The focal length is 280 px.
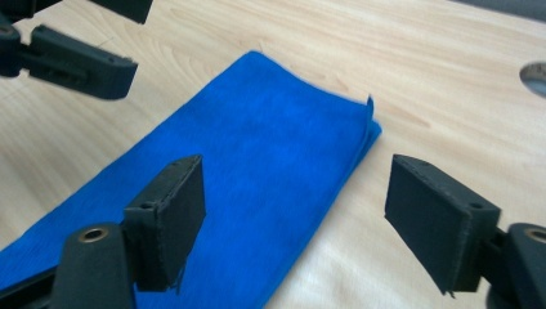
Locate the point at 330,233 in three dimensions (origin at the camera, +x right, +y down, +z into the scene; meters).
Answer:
(0.036, 0.050, 0.175)

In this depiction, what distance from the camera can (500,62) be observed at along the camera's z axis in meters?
0.25

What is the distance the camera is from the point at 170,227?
0.233ft

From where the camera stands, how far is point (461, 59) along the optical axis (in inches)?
10.06

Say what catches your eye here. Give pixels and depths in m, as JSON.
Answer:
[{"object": "cloth", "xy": [258, 155], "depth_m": 0.208}]

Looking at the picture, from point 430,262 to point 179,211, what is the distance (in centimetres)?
7.1

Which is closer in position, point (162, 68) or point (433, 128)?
point (433, 128)

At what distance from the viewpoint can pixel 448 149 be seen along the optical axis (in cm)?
20.2

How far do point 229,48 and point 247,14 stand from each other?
65 millimetres

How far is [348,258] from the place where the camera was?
166mm

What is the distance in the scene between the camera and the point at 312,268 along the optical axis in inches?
6.48

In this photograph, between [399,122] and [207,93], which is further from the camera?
[207,93]

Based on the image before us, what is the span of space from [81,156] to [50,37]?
0.441 feet

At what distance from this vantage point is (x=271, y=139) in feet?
0.70

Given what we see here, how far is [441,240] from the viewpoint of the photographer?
7.3 centimetres

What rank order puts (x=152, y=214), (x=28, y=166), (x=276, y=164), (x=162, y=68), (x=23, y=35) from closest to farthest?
1. (x=152, y=214)
2. (x=276, y=164)
3. (x=28, y=166)
4. (x=162, y=68)
5. (x=23, y=35)

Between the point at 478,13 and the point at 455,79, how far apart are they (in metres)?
0.11

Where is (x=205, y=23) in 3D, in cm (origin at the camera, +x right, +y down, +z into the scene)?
(-7.8, -15.2, 32.5)
